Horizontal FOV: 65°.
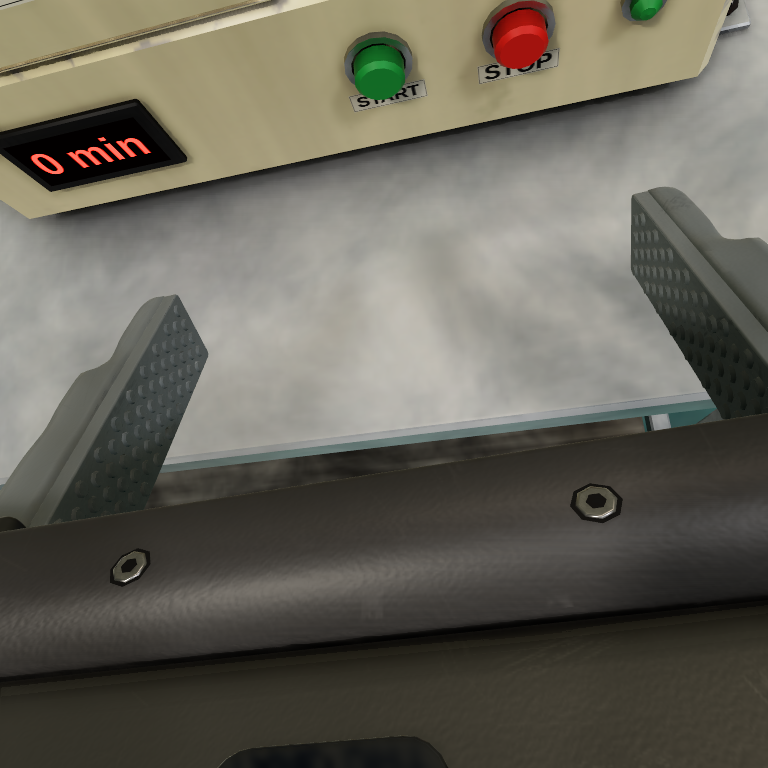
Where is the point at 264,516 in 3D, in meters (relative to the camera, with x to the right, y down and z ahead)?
(-0.014, 0.015, 0.068)

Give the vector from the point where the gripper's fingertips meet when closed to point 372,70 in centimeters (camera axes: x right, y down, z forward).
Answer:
(-0.9, -10.5, 10.1)

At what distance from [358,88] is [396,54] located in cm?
2.1

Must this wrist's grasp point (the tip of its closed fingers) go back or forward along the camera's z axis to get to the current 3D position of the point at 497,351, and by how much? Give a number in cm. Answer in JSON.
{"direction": "forward", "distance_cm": 13.9}

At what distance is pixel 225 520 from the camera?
0.227 feet

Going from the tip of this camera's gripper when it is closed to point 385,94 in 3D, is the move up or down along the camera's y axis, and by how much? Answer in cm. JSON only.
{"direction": "up", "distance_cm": 10.2}

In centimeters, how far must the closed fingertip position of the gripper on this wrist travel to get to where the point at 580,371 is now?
15.6

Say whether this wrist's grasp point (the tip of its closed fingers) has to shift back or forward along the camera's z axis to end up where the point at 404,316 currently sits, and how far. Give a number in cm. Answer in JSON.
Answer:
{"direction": "forward", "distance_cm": 15.4}

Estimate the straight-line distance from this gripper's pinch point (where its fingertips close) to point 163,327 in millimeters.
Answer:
58

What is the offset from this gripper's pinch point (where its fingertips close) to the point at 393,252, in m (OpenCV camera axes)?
(0.001, -0.043, 0.165)

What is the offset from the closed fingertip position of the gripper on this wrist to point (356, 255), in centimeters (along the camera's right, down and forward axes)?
(-1.8, -4.3, 16.9)

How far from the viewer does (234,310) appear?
327mm

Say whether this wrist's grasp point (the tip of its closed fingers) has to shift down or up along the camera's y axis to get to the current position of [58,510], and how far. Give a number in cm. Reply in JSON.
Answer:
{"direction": "down", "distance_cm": 4.7}

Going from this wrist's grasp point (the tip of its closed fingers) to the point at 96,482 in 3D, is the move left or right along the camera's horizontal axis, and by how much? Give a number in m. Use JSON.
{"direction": "left", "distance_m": 0.056}

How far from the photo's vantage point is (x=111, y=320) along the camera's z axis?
1.125 feet

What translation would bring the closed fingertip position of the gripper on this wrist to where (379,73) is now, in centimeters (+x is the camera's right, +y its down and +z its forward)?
(-0.6, -10.5, 10.2)

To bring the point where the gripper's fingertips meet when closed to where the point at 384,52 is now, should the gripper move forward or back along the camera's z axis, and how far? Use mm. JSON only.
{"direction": "forward", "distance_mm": 100}

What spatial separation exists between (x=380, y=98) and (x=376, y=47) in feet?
0.069

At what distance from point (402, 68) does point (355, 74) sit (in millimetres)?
20

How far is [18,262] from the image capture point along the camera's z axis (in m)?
0.369
